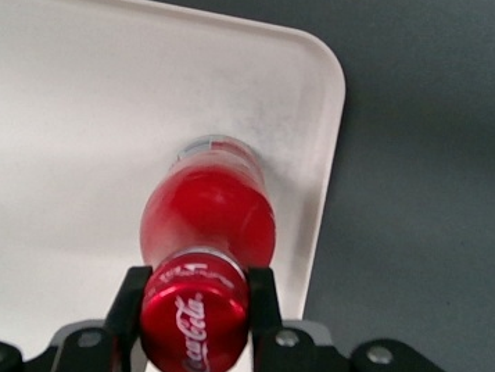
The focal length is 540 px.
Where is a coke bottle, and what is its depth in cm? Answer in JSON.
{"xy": [207, 224], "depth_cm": 16.4}
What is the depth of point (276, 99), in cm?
31.5
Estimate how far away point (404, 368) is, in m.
0.097
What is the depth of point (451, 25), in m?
0.319
